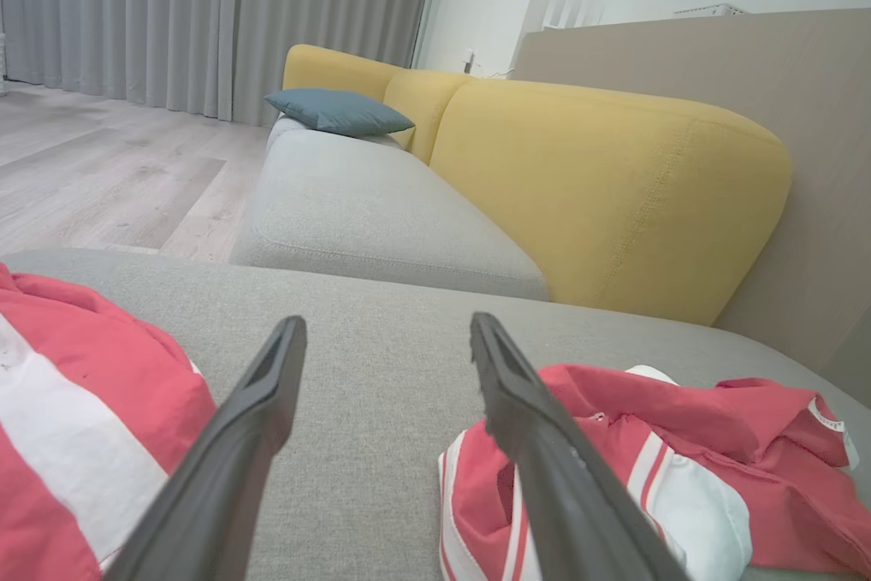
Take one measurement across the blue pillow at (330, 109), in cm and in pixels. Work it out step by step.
Real span ≈ 64.1 cm
Opposite edges: (265, 97), (412, 126)
Span in the image = √((412 - 265)² + (126 - 97)²) = 150 px
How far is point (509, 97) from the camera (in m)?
1.130
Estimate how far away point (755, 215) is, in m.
0.672
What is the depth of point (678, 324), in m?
0.595
